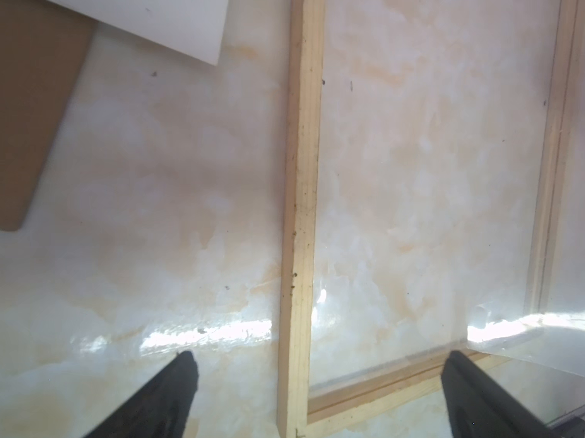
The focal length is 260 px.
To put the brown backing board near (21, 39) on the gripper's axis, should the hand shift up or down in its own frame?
Up

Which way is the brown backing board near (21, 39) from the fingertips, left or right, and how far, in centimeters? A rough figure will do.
Left: 13 centimeters

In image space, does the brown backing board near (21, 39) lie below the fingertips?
No

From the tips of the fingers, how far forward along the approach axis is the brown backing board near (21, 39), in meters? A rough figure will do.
0.07 meters

